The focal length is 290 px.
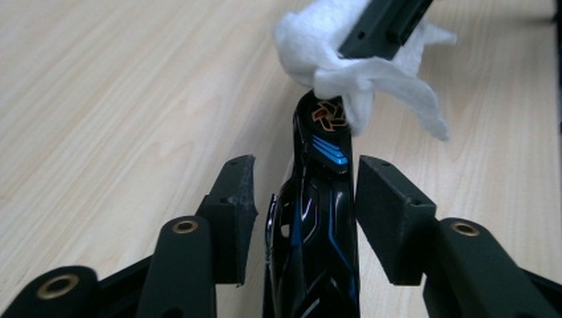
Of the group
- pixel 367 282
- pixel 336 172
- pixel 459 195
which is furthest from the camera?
pixel 459 195

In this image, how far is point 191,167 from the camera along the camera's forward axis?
18.6 centimetres

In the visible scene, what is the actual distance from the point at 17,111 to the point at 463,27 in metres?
0.356

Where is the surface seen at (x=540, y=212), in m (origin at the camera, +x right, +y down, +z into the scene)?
(0.158, 0.033, 0.174)

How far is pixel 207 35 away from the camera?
23.8 cm

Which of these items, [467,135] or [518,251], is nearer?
[518,251]

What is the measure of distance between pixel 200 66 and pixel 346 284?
196 mm

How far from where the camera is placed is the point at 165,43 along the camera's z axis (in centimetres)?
23.3

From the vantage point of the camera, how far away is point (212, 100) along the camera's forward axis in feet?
0.687

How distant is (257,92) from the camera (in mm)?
213

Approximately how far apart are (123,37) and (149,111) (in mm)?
82

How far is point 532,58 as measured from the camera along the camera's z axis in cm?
23.0

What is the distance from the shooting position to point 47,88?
8.39 inches

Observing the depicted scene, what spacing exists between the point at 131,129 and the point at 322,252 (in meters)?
0.170

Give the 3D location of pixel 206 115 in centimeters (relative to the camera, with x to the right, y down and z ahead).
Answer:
(-5.3, -3.1, 20.3)

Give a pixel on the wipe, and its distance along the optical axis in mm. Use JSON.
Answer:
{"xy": [351, 73], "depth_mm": 99}

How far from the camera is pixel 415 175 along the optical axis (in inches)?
7.27

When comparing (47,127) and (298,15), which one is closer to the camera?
(298,15)
